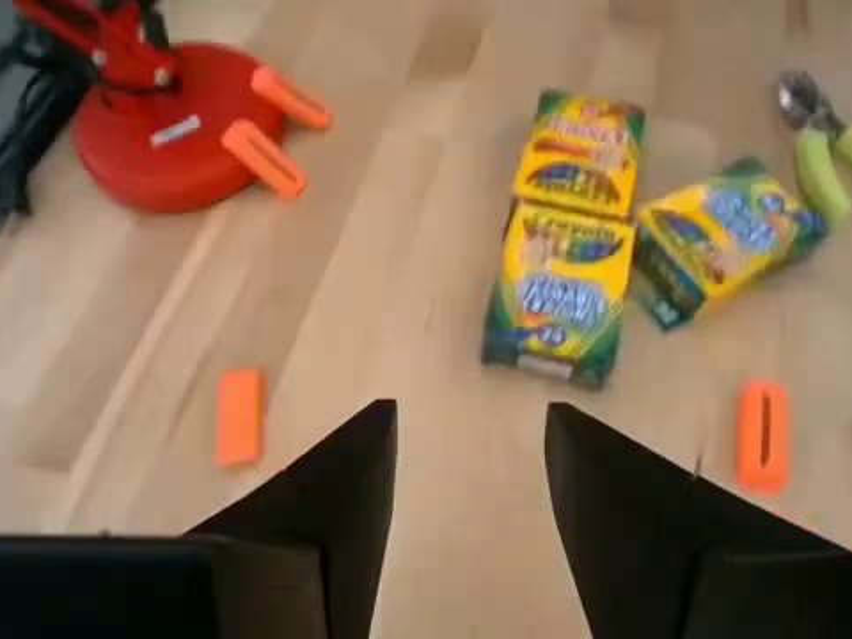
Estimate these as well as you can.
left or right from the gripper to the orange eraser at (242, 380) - left
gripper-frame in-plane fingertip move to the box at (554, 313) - right 2.7 inches; down 1.9 inches
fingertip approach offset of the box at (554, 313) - 8.3 inches
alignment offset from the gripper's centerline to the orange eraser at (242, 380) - left 4.3 inches; down 3.4 inches
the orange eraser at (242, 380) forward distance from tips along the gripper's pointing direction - 8.0 inches
